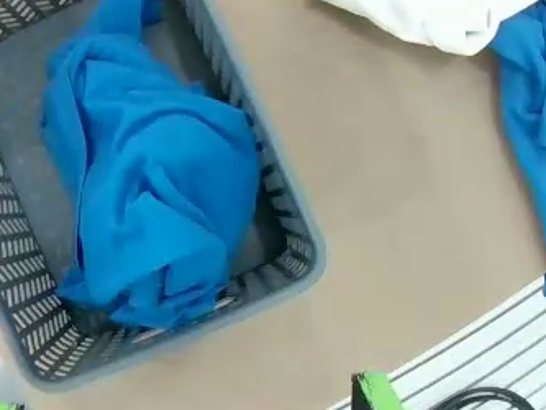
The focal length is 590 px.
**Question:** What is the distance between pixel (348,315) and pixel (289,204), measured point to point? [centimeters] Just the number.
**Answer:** 15.5

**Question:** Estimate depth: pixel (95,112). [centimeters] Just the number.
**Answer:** 40.4

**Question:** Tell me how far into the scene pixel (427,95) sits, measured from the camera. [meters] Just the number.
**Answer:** 0.520

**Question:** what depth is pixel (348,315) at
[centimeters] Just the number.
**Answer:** 51.5

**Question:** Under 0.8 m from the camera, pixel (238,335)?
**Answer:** yes

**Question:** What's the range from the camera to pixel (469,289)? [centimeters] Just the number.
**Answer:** 52.5

